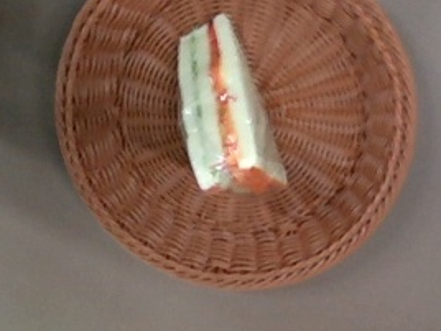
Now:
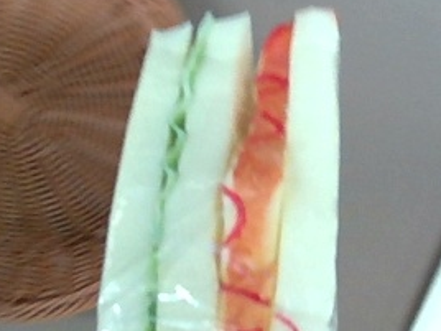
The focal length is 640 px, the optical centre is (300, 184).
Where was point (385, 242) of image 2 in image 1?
out of view
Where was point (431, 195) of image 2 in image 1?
out of view
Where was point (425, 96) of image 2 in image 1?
out of view
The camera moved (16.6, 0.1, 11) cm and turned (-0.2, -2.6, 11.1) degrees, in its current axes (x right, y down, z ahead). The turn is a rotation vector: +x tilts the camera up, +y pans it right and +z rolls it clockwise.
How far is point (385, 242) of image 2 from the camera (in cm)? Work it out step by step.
Same point in image 1: out of view, so can't triangulate
Estimated depth: about 47.5 cm
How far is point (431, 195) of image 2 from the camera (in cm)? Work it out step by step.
Same point in image 1: out of view, so can't triangulate
Estimated depth: about 46.2 cm
